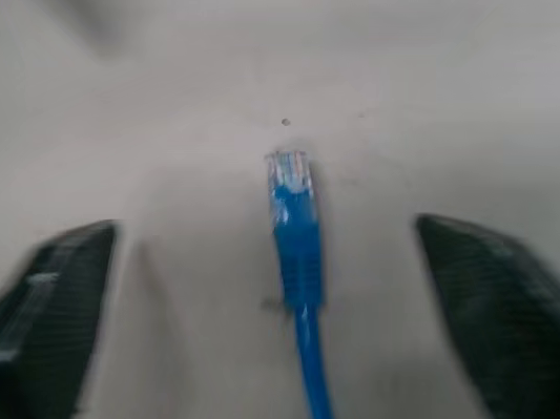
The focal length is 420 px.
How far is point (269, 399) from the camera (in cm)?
9.9
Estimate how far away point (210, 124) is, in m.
0.13
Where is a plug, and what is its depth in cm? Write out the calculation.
Position in the image: (292, 171)
Edge pixels: (284, 151), (307, 305)
Apparent span = √((307 - 284)² + (305 - 151)²) = 156 px
Real span ≈ 4.2 cm
Distance = focal length × real span / apparent span = 420 × 4.2 / 156 = 11.3 cm
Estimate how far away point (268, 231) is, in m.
0.12
